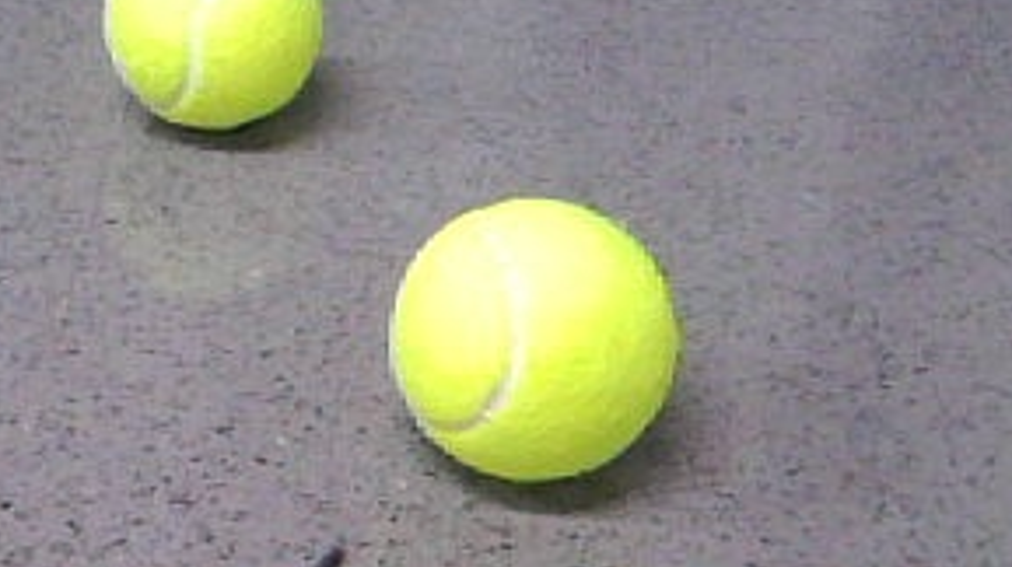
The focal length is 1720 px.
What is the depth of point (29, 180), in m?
0.519
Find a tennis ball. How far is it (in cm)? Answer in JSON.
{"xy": [530, 334], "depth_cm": 37.8}
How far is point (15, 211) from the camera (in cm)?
50.3
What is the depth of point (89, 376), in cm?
43.9
